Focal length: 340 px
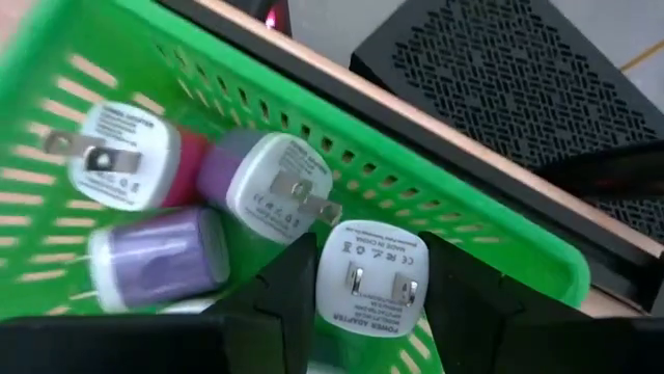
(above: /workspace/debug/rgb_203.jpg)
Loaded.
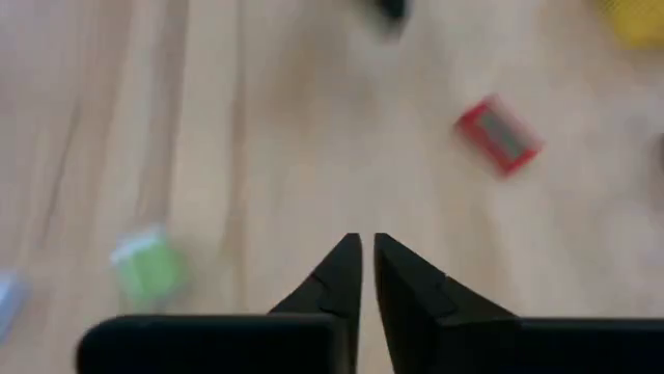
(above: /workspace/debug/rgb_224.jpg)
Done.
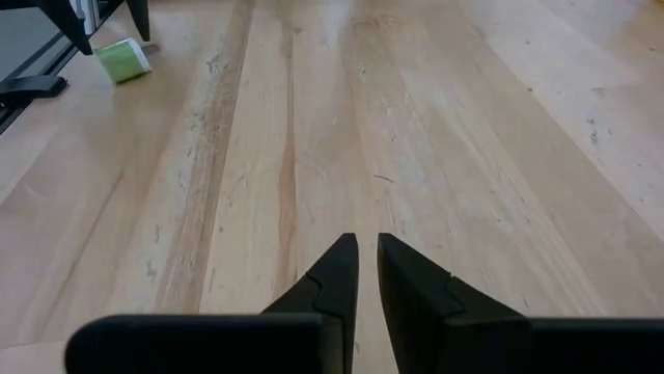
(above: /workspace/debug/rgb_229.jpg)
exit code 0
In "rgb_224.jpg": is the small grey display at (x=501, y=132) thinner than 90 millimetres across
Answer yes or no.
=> Yes
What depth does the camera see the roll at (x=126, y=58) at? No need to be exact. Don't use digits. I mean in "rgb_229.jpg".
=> Two hundred ninety-nine millimetres
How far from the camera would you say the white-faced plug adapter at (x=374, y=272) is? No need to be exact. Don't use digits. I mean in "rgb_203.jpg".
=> Eighty-five millimetres
